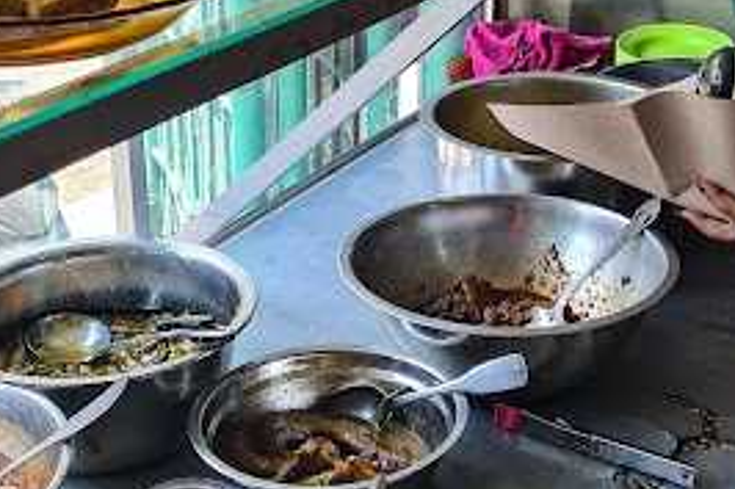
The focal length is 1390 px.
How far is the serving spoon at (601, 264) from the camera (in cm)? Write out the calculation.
Edges: (660, 201), (541, 325)
Actual size parallel to the image plane ~ 21.3 cm
Apparent size = sqrt((660 - 541)**2 + (325 - 201)**2) = 172 px
Depth = focal length * actual size / apparent size = 1390 * 21.3 / 172 = 172.1 cm
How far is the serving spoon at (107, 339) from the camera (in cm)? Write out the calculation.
Edges: (24, 336), (230, 336)
Actual size parallel to the image plane ~ 21.5 cm
Apparent size = 230 - 24 = 206 px
Depth = focal length * actual size / apparent size = 1390 * 21.5 / 206 = 145.1 cm
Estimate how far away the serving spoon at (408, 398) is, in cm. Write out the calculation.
Edges: (311, 409), (528, 369)
Actual size parallel to the image plane ~ 22.7 cm
Apparent size = sqrt((528 - 311)**2 + (409 - 369)**2) = 221 px
Depth = focal length * actual size / apparent size = 1390 * 22.7 / 221 = 142.8 cm
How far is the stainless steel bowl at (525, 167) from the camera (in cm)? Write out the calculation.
Edges: (439, 95), (636, 95)
Actual size parallel to the image plane ~ 29.1 cm
Apparent size = 636 - 439 = 197 px
Depth = focal length * actual size / apparent size = 1390 * 29.1 / 197 = 205.3 cm
